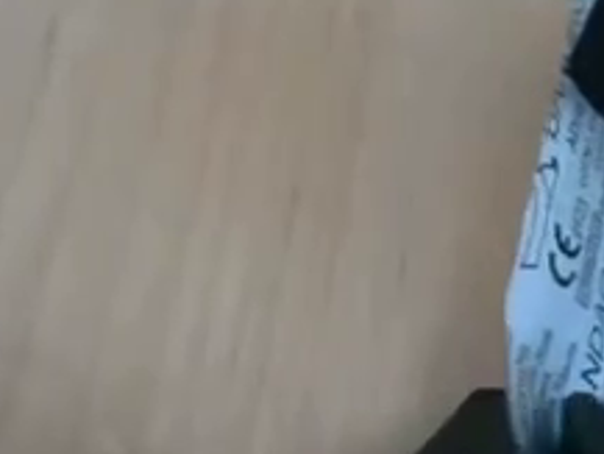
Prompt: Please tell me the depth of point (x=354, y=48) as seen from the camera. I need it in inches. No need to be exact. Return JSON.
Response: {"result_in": 4}

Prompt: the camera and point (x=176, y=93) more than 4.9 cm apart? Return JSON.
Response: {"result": true}

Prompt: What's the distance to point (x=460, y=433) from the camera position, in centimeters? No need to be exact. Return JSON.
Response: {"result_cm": 9}

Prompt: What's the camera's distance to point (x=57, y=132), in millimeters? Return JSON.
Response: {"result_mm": 97}

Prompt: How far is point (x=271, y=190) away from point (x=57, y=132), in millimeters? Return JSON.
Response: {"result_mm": 22}

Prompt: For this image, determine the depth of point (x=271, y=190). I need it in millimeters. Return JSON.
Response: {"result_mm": 102}

